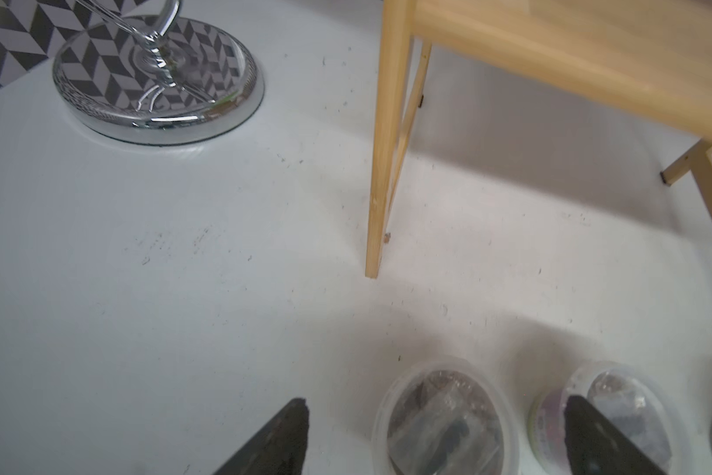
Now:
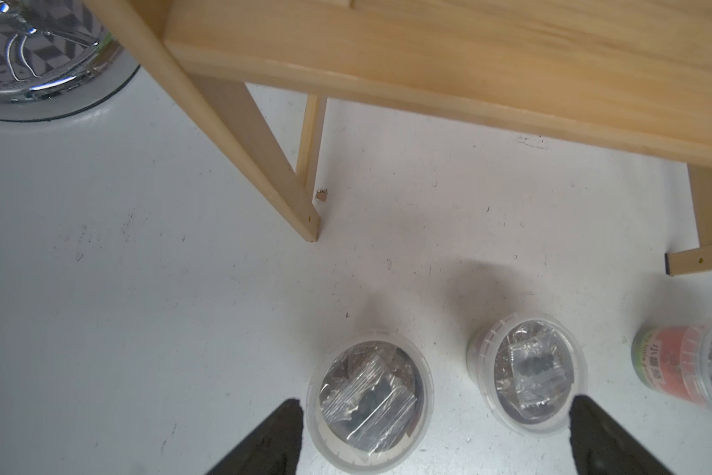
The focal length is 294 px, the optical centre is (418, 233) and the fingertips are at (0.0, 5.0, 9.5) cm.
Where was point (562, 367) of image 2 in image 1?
[655, 434]
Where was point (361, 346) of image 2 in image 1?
[434, 374]
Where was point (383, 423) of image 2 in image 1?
[461, 472]
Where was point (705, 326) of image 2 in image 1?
out of view
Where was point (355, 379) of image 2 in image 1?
[429, 413]
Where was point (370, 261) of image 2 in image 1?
[426, 305]
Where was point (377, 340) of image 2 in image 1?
[452, 370]
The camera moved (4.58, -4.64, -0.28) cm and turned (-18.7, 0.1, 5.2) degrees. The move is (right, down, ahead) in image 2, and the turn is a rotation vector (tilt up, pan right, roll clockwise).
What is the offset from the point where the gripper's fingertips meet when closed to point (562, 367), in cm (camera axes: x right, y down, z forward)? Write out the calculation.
In image 1: (655, 434)
Lens distortion: small
Without the rotation = (655, 434) rotated by (18.7, -0.1, -5.2) degrees = (633, 297)
Shift in x = 633 − 562 = 71 px
Pixels from centre = 633 − 418 = 215 px
Depth = (focal length × move right − pixels from centre × move ahead) / shift = (294 × 4.58 − 215 × (-0.28)) / 71 = (1346.52 − (-60.2)) / 71 = 1406.72 / 71 = 19.8 cm
Right of the camera ≈ 9.6 cm
Down from the camera ≈ 8.4 cm
From the fingertips = (right, down, depth) − fingertips = (9.6, 8.4, 19.8) − (0.0, 5.0, 9.5) = (9.6, 3.4, 10.3) cm
Between the fingers? no
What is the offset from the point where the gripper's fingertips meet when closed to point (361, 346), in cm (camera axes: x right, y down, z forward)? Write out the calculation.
In image 1: (434, 374)
Lens distortion: small
Without the rotation = (434, 374) rotated by (18.7, -0.1, -5.2) degrees = (439, 267)
Shift in y = 267 − 346 = -79 px
Pixels from centre = 267 − 233 = 34 px
Depth = (focal length × move down − pixels from centre × move ahead) / shift = (294 × (-4.64) − 34 × (-0.28)) / (-79) = (-1364.16 − (-9.52)) / (-79) = -1354.64 / (-79) = 17.1 cm
Right of the camera ≈ -3.4 cm
Down from the camera ≈ 6.1 cm
From the fingertips = (right, down, depth) − fingertips = (-3.4, 6.1, 17.1) − (0.0, 5.0, 9.5) = (-3.4, 1.1, 7.6) cm
Between the fingers? no
